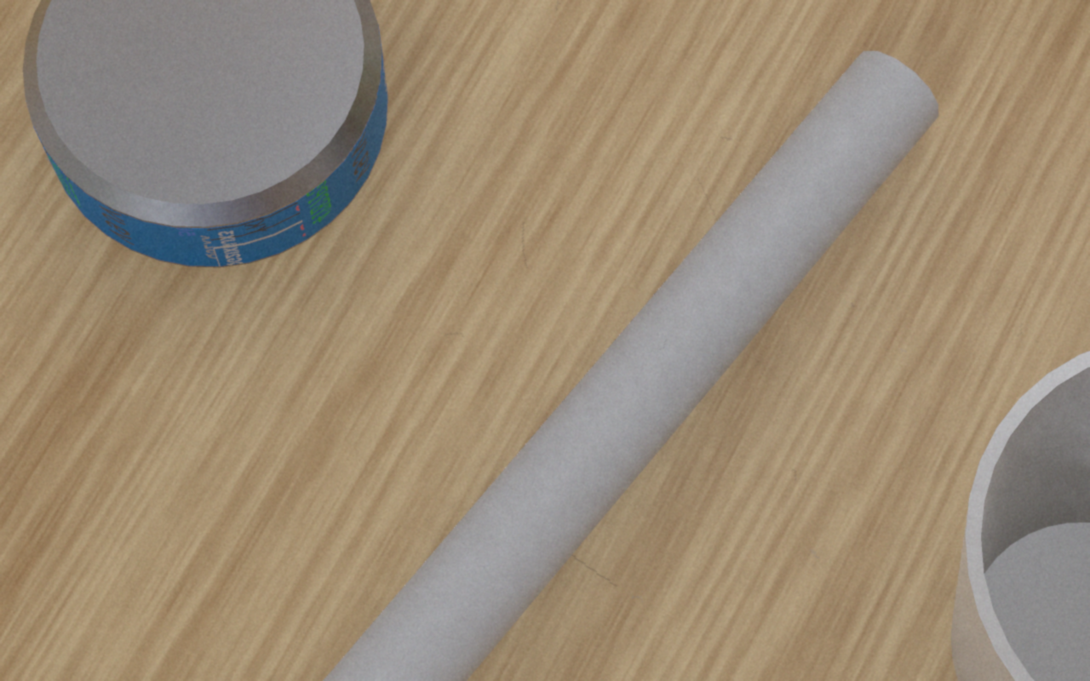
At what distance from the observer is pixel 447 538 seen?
52.9 cm

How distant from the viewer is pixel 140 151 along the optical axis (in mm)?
542

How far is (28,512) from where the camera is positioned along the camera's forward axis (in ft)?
1.804

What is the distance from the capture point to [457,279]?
570 mm

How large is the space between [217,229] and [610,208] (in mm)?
99

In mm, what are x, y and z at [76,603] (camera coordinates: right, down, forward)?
(-109, 61, 543)

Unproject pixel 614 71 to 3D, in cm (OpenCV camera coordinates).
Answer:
(1.7, -6.8, 58.8)

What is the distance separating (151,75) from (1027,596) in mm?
238

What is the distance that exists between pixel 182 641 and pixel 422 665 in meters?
0.063

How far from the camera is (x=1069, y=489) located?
52.9 cm

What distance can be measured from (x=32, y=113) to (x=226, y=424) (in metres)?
0.086

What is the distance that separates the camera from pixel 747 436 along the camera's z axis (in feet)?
1.830

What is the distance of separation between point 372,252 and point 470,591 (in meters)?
0.097

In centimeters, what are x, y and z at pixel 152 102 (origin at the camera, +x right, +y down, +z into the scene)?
(-9.2, -5.6, 54.6)

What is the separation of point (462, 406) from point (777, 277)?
0.266 ft

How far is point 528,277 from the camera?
1.871ft

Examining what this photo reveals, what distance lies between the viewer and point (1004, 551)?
21.47 inches

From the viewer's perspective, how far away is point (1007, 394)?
1.844 feet
